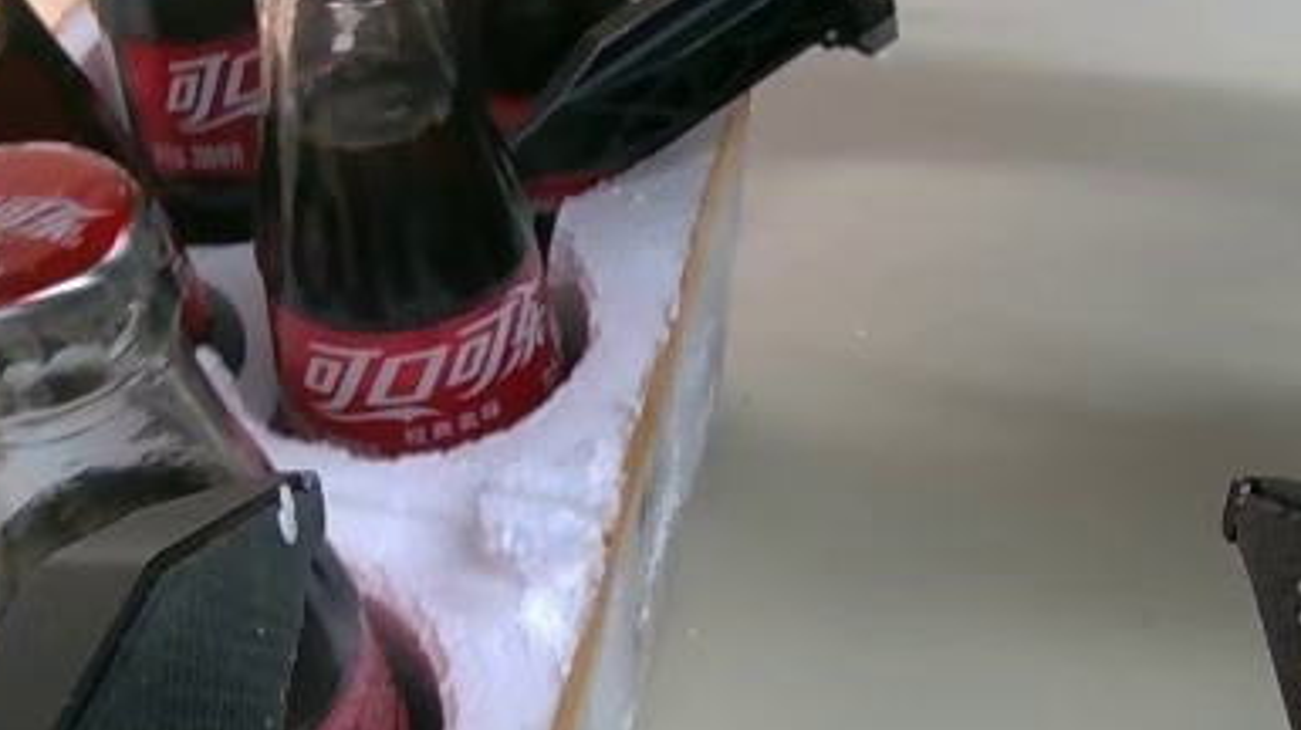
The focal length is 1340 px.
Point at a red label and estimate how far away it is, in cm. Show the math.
Position in the image: (471, 376)
Edges: (282, 393), (556, 336)
Size in pixels = sqrt((556 - 282)^2 + (393 - 336)^2) = 280 px
Physical size: about 4.7 cm
Distance = focal length * physical size / size in pixels = 1340 * 4.7 / 280 = 22.5 cm
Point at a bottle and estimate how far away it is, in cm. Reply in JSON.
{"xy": [397, 241], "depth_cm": 20.5}
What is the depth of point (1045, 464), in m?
0.334
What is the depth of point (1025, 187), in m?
0.414
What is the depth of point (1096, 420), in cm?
34.5
